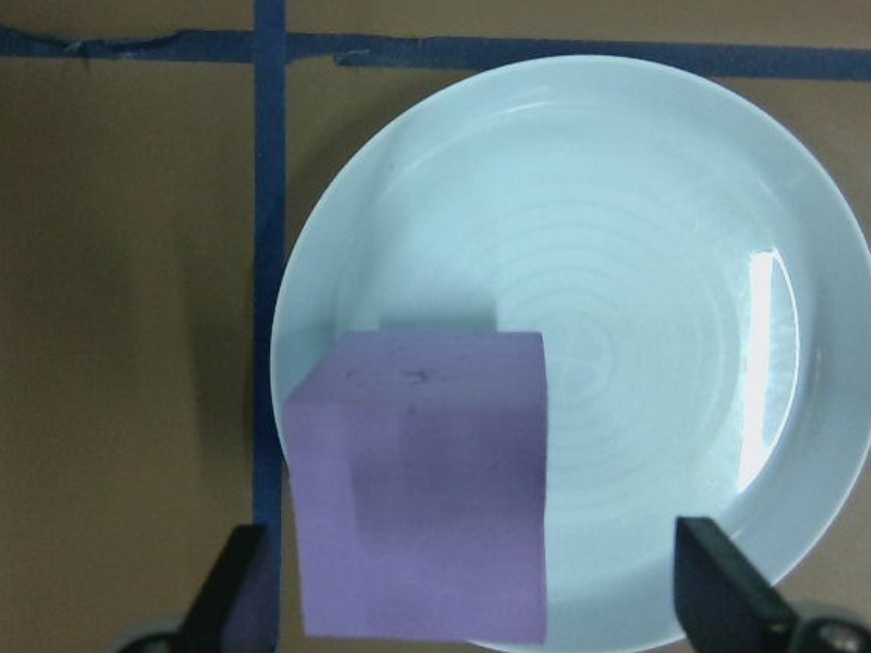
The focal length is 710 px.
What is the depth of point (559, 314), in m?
0.236
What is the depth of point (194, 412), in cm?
24.9
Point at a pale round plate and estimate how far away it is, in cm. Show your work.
Position in the image: (613, 206)
Edges: (387, 128), (801, 557)
Apparent size = √((801 − 387)² + (557 − 128)²) = 596 px
Physical size ≈ 19.3 cm
Depth = focal length × physical size / apparent size = 710 × 19.3 / 596 = 23.0 cm
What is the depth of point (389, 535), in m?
0.172
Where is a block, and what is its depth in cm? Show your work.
Position in the image: (415, 430)
Edges: (291, 487), (544, 487)
Apparent size = 544 − 291 = 253 px
Physical size ≈ 6.1 cm
Depth = focal length × physical size / apparent size = 710 × 6.1 / 253 = 17.1 cm
